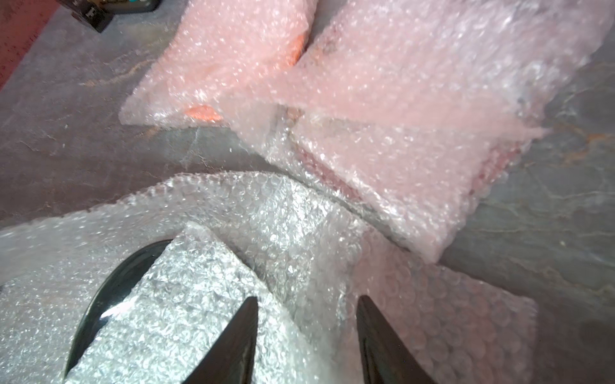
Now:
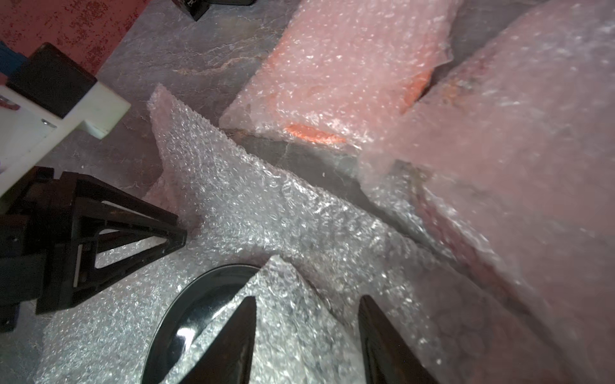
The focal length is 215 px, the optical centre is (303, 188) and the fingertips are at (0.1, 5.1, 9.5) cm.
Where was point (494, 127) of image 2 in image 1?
[341, 72]
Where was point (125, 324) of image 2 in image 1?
[51, 329]
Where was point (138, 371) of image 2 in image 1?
[64, 371]
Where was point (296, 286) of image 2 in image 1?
[211, 245]
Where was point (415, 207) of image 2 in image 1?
[295, 153]
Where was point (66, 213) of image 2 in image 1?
out of view
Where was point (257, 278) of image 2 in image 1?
[172, 245]
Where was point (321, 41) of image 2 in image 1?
[207, 28]
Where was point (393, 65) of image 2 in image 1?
[268, 39]
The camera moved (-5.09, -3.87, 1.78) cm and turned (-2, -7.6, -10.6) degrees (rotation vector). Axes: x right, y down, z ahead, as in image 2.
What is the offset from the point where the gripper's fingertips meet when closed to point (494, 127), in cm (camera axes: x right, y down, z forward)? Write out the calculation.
In image 1: (341, 72)
Lens distortion: small
Without the rotation = (341, 72) rotated by (2, 7.6, 10.6) degrees = (395, 70)
Disparity in x = 395 - 494 = -99 px
Pixels from centre = 395 - 303 = 92 px
Depth = (focal length · move right - pixels from centre · move ahead) / disparity = (215 · (-5.09) - 92 · 1.78) / (-99) = (-1094.35 - 163.76) / (-99) = -1258.11 / (-99) = 12.7 cm
Right of the camera ≈ 11.3 cm
Down from the camera ≈ -3.3 cm
From the fingertips = (right, down, depth) - fingertips = (11.3, -3.3, 12.7) - (0.1, 5.1, 9.5) = (11.2, -8.4, 3.2) cm
Would closing now pinch that exact spot? no
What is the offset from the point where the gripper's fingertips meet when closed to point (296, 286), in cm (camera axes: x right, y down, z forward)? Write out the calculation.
In image 1: (211, 245)
Lens distortion: small
Without the rotation = (211, 245) rotated by (2, 7.6, 10.6) degrees = (236, 220)
Disparity in y = 220 - 286 = -66 px
Pixels from centre = 220 - 188 = 32 px
Depth = (focal length · move down - pixels from centre · move ahead) / disparity = (215 · (-3.87) - 32 · 1.78) / (-66) = (-832.05 - 56.96) / (-66) = -889.01 / (-66) = 13.5 cm
Right of the camera ≈ -0.4 cm
Down from the camera ≈ 5.7 cm
From the fingertips = (right, down, depth) - fingertips = (-0.4, 5.7, 13.5) - (0.1, 5.1, 9.5) = (-0.5, 0.6, 4.0) cm
Would closing now pinch that exact spot? no
